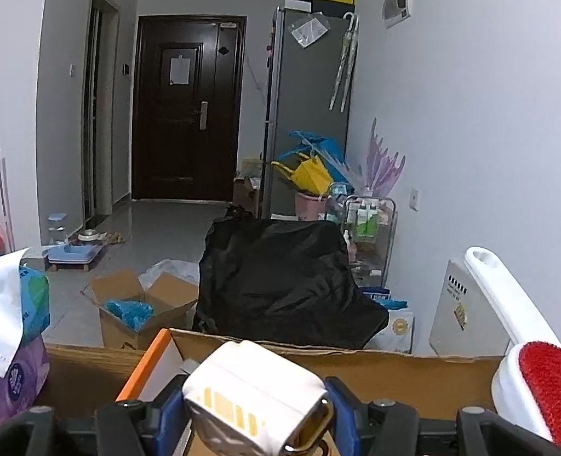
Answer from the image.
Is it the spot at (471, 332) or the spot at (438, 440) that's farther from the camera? The spot at (471, 332)
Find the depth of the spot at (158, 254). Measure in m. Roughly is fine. 2.8 metres
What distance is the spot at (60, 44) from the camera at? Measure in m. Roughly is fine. 2.3 metres
